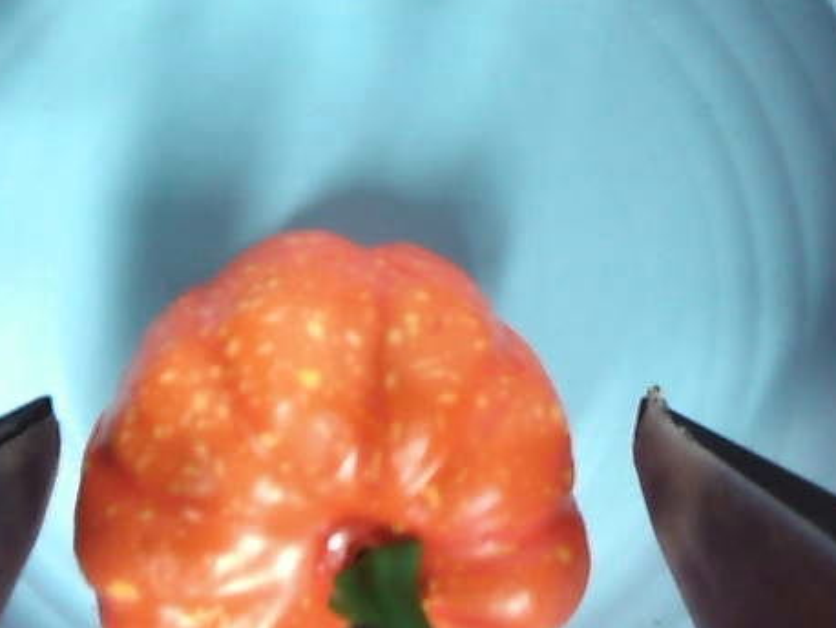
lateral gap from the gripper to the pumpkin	0.2 cm to the left.
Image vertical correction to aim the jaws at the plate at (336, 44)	Up.
